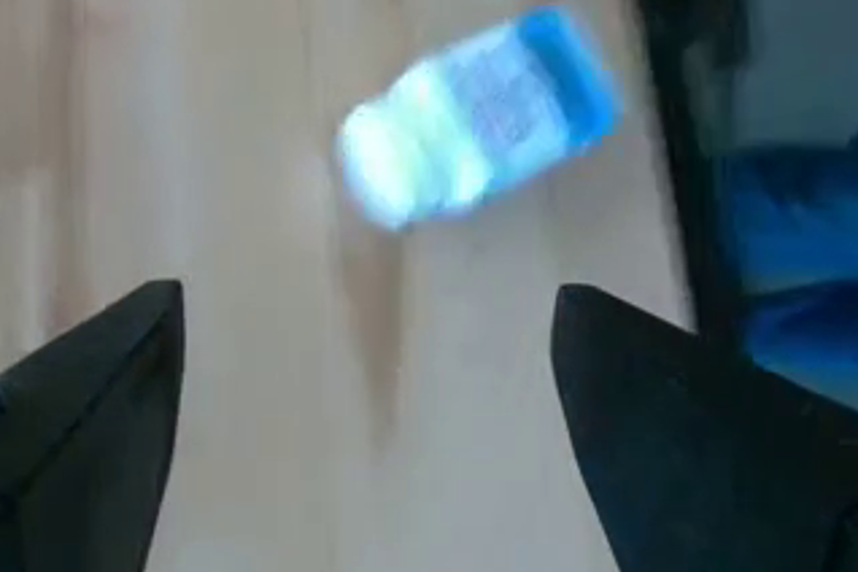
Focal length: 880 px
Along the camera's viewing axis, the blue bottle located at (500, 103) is 281 mm out.
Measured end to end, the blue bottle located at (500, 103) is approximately 95 mm.
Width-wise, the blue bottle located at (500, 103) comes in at 49 mm.
